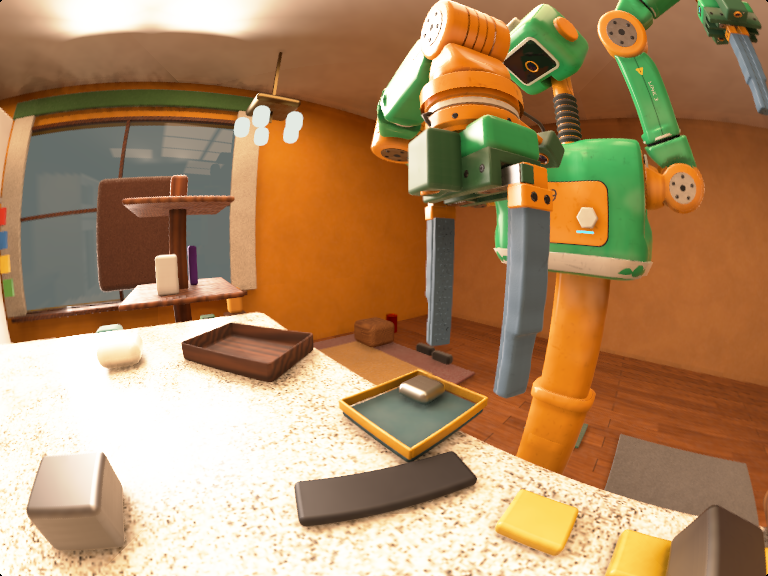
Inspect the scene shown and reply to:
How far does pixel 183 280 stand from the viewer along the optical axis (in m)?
1.015

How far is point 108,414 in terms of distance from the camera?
0.235 m

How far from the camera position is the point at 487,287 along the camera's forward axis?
12.862ft

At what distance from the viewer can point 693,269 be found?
1.778 m

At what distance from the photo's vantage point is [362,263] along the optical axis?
11.837 feet

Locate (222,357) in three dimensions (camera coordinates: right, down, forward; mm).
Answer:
(-267, 115, 416)

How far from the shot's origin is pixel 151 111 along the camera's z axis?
170.3 cm

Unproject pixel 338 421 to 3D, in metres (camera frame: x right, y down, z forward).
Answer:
(-0.055, 0.162, 0.322)

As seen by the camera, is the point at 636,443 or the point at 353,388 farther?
the point at 636,443

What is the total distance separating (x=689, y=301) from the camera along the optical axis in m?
1.836

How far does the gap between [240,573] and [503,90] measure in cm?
35.1

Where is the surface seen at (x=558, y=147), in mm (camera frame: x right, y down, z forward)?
(139, -112, 182)

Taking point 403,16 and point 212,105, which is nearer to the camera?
point 403,16

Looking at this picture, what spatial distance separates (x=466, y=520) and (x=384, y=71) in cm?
299.6

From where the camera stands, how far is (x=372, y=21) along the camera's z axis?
1.446 metres

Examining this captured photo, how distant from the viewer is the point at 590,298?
0.465 m

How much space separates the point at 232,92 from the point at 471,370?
3.643 metres

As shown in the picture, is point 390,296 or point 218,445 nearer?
point 218,445

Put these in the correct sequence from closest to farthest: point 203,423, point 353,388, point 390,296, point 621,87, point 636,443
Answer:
point 203,423, point 353,388, point 636,443, point 621,87, point 390,296

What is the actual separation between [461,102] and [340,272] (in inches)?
130.88

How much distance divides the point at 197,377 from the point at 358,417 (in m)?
0.292

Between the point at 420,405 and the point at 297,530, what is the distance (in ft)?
0.721

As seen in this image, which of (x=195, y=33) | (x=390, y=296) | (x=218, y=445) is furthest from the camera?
(x=390, y=296)
